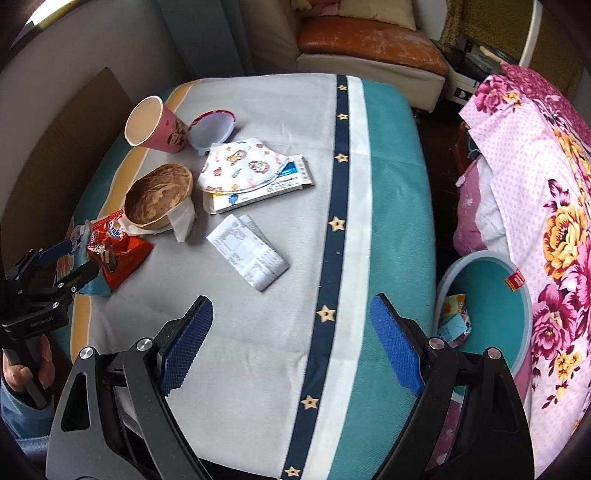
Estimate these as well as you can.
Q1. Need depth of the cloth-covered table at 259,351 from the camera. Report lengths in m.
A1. Around 0.192 m

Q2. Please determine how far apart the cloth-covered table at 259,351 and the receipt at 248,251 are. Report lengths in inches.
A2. Around 3.8 in

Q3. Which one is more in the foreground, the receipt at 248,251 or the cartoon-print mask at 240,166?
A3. The receipt

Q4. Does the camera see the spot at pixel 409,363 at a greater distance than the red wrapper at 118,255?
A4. No

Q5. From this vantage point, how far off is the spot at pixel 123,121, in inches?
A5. Around 15.1 in

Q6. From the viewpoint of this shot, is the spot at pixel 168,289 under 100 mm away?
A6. No

